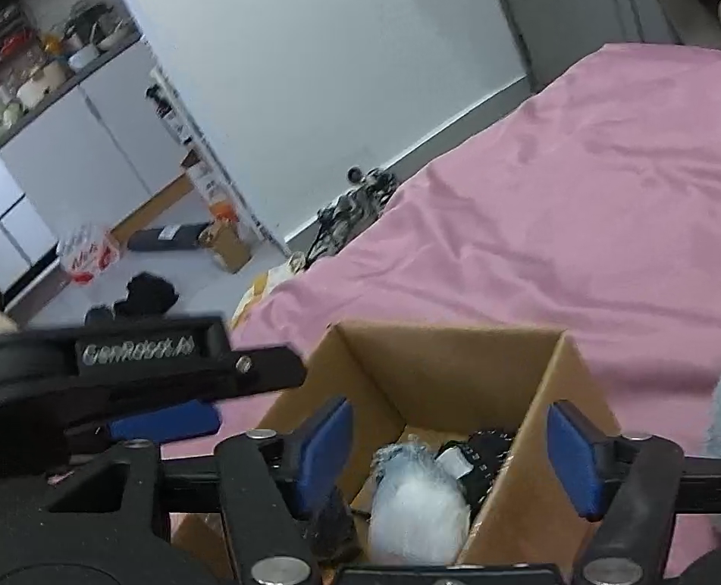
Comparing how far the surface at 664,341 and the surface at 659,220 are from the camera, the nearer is the surface at 664,341.
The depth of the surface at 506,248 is 43.3 cm.
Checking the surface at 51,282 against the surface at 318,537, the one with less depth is the surface at 318,537.
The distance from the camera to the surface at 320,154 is 147.5 cm.
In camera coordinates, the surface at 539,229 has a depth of 42.7 cm.
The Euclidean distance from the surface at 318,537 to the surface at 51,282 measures 284.3 cm.
